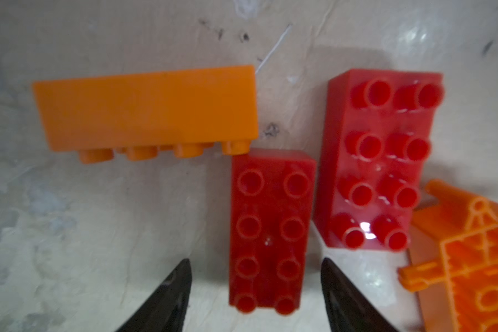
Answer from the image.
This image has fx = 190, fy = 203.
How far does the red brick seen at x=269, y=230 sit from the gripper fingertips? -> I'd put it at 36 millimeters.
